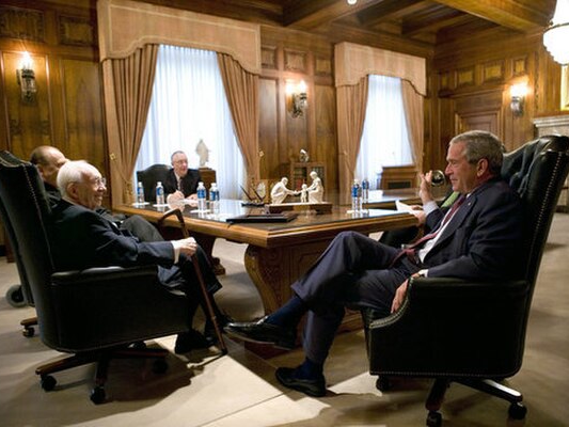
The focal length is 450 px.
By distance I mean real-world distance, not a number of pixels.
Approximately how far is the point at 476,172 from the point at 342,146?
608 cm

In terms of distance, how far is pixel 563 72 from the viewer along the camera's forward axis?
289 inches

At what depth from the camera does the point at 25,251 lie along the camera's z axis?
1880mm

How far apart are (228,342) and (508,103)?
759cm

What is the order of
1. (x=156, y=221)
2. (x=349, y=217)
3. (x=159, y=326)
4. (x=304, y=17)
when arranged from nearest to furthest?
(x=159, y=326), (x=349, y=217), (x=156, y=221), (x=304, y=17)

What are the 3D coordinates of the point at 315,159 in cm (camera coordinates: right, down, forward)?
(52, -91, 762)

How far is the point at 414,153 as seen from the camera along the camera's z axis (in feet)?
28.6

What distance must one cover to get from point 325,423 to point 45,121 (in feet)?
17.0

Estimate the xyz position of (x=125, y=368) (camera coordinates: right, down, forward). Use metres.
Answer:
(-0.78, 0.76, 2.23)

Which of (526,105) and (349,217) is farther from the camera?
(526,105)

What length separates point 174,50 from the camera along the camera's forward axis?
20.0 feet

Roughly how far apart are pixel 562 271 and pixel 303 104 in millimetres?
4544

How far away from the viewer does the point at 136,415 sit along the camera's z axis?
5.85 feet

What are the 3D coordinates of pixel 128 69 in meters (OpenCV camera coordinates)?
(-1.93, -1.78, 5.65)

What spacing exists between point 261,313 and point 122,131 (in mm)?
3659

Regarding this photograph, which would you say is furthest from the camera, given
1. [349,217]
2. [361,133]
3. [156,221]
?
[361,133]

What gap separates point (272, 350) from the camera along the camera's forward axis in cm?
232

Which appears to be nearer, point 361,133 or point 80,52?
point 80,52

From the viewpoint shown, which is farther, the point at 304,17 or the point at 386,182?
the point at 386,182

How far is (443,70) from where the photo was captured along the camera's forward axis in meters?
8.99

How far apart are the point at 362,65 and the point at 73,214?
6.79 metres

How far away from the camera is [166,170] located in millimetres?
4550

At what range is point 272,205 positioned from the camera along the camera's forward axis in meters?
2.76
